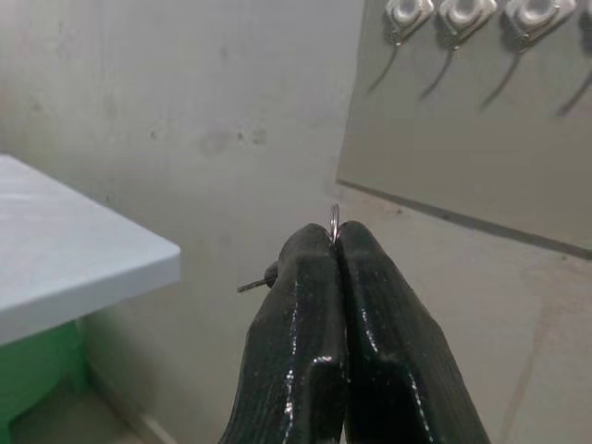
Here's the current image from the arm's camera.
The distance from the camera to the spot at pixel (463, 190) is 390 millimetres.
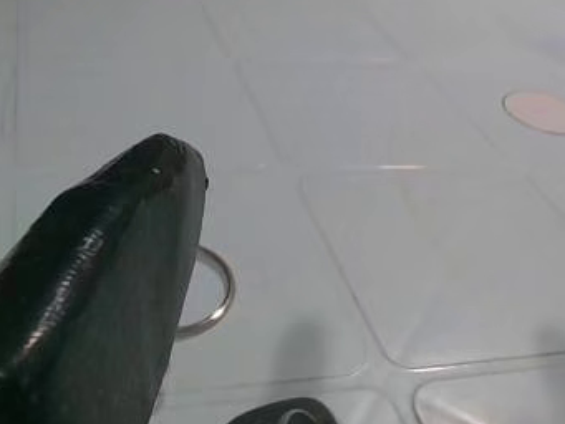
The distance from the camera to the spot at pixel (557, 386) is 222 millimetres.
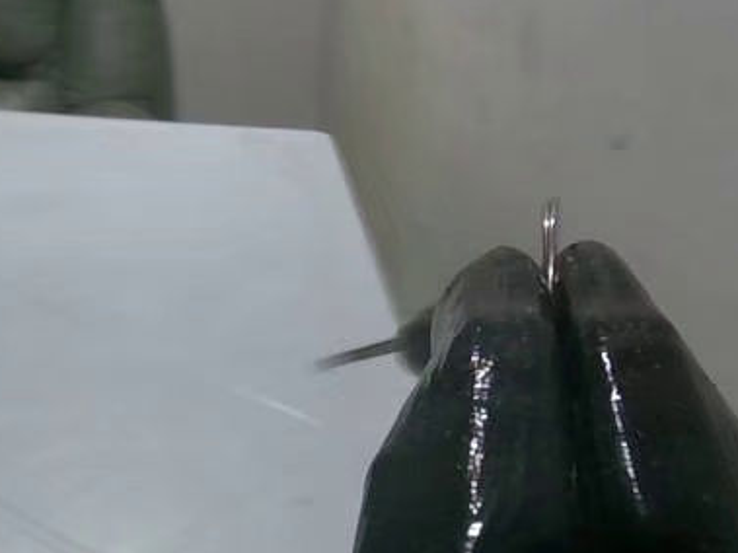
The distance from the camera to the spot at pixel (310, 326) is 428 millimetres.
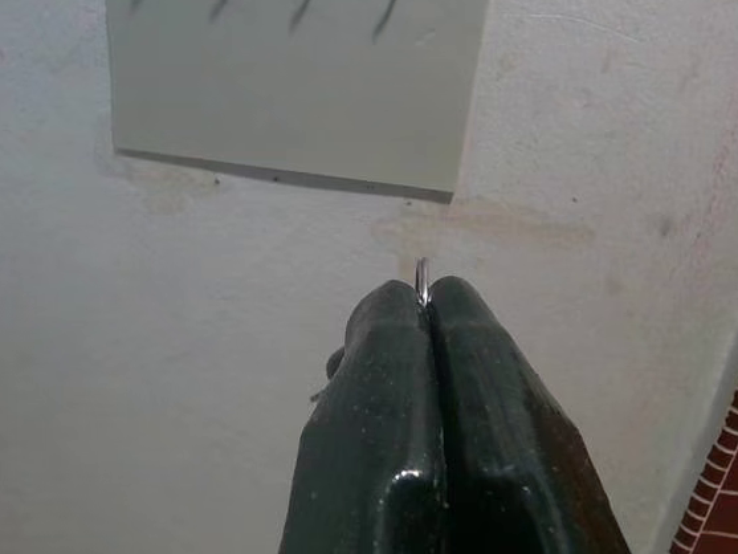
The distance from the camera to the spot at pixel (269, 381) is 541 millimetres.
